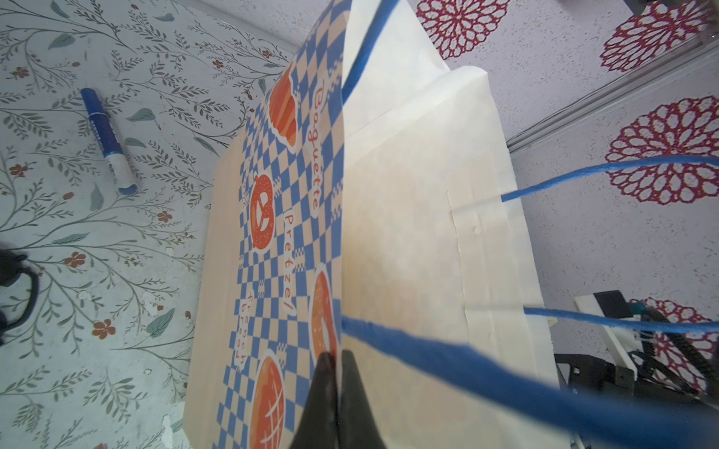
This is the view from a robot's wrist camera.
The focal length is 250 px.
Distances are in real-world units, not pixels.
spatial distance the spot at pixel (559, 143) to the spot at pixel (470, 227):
71.7 centimeters
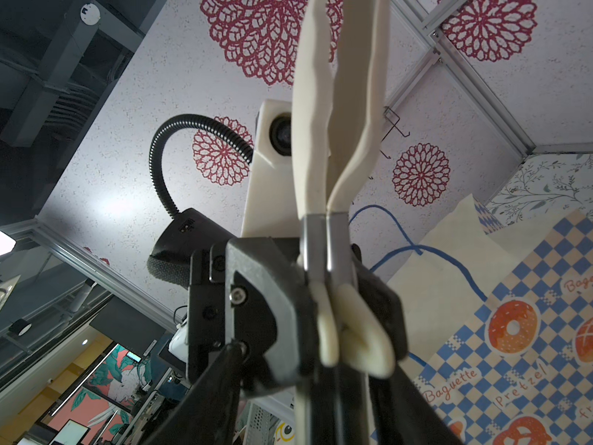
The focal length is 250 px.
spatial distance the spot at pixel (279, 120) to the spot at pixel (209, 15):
66.1 centimeters
